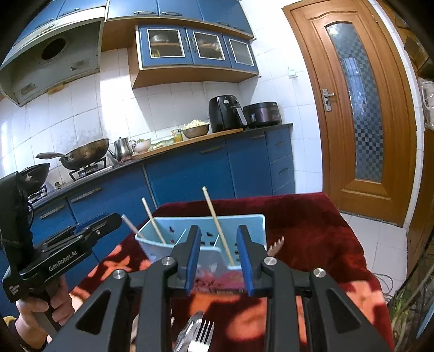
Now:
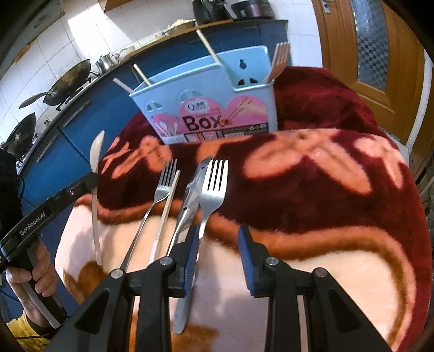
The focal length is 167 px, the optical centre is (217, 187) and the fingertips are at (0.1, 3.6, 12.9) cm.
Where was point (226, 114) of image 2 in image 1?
[219, 280]
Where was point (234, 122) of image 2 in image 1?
[225, 286]
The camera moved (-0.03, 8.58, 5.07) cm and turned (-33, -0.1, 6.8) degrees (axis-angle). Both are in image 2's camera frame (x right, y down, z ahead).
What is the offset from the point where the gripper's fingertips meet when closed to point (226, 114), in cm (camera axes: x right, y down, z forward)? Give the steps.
Same point in image 1: (219, 280)
Lens distortion: too large to triangulate
Estimated depth ≈ 19.0 cm
Right of the camera ≈ 1.1 cm
Down from the camera ≈ -9.0 cm
From the fingertips = (right, down, depth) - fingertips = (1.1, -9.0, 19.0) - (0.1, 3.6, 12.9) = (1.0, -12.6, 6.1) cm
Is that point where the fingertips would close? no
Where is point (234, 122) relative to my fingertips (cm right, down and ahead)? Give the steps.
Same point in image 1: (225, 286)
Lens distortion: too large to triangulate
Estimated depth ≈ 19.9 cm
Right of the camera ≈ 2.1 cm
Down from the camera ≈ -8.3 cm
From the fingertips = (right, down, depth) - fingertips = (2.1, -8.3, 19.9) - (0.1, 3.6, 12.9) = (2.0, -11.9, 7.0) cm
Is that point where the fingertips would close? no
